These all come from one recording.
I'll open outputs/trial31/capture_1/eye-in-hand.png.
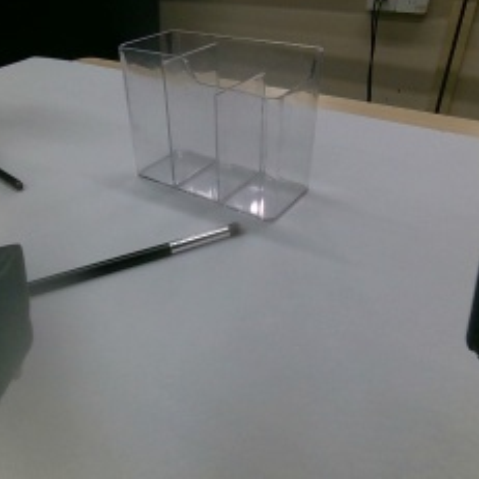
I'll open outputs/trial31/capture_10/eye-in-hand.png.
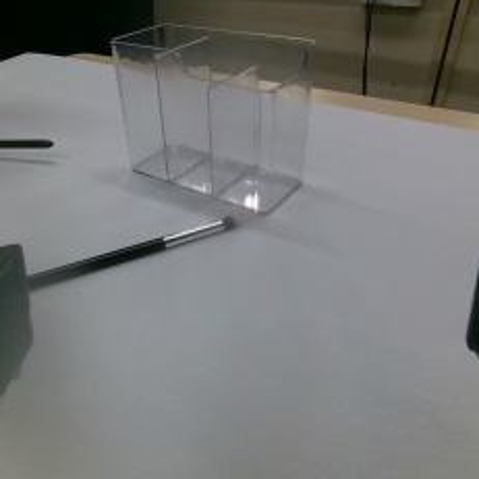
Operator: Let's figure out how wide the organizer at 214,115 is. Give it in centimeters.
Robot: 13.3 cm.
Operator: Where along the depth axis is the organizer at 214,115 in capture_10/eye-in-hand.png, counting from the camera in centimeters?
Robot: 28.1 cm.
